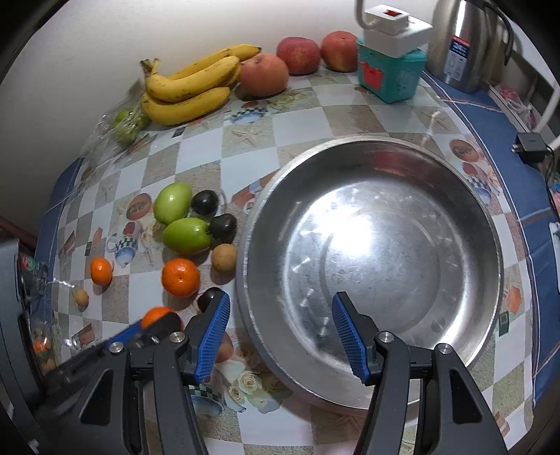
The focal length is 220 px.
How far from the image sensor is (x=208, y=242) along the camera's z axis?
0.621 feet

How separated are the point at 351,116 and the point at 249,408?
0.339 metres

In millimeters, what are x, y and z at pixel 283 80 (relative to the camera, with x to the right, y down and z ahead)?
(7, -227, 243)

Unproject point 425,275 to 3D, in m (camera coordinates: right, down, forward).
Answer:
(0.131, 0.031, 0.158)

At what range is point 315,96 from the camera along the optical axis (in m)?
0.251

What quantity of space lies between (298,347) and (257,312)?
1.72 inches

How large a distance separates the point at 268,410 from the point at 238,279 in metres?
0.123

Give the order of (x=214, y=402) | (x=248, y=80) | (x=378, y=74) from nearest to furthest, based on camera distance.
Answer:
(x=214, y=402)
(x=378, y=74)
(x=248, y=80)

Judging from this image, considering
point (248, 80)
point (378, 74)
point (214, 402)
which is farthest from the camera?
point (248, 80)

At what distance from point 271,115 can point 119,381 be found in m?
0.298

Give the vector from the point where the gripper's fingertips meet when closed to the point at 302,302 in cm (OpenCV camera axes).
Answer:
(1.8, 1.5, 4.3)

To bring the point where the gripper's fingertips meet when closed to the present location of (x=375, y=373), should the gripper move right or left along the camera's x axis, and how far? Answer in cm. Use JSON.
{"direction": "right", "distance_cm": 3.3}

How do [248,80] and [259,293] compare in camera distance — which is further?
[248,80]

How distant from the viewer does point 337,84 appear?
10.10 inches

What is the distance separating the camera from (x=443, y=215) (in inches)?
6.55

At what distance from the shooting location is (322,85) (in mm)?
259

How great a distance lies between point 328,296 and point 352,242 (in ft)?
0.170

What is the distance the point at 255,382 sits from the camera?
0.517ft

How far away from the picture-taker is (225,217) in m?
0.193

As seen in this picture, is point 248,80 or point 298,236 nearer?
point 298,236

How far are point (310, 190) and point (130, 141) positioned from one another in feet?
1.180

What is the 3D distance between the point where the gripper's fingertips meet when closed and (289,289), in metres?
0.048

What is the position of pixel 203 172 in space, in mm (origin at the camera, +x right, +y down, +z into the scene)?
(-90, -82, 237)

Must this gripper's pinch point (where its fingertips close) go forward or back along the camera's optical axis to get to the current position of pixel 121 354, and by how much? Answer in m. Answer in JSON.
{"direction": "back", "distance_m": 0.070}

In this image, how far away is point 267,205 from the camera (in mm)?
174

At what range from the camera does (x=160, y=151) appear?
0.273 metres

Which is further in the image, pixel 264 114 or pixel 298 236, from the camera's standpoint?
pixel 264 114
